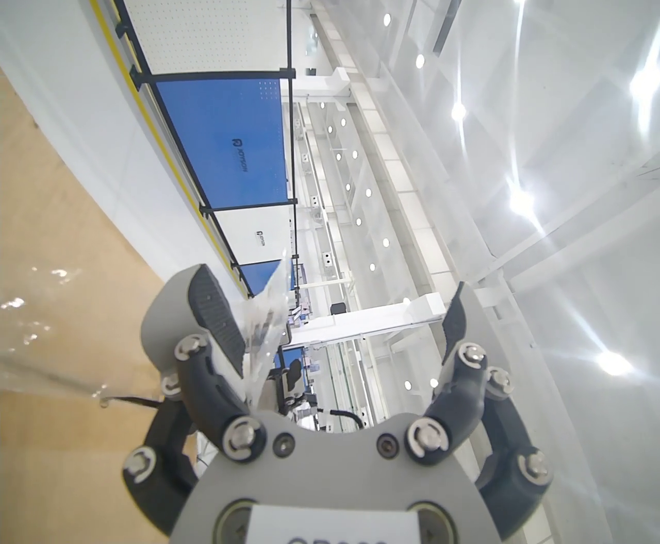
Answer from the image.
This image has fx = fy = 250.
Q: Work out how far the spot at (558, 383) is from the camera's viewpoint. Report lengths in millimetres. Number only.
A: 3501
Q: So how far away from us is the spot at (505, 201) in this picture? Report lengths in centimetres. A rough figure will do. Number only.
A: 394
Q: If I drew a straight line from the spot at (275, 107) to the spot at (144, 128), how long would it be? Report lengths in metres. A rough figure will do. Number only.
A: 1.06
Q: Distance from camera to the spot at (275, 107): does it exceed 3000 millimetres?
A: nope
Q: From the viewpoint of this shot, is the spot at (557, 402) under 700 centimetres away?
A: yep
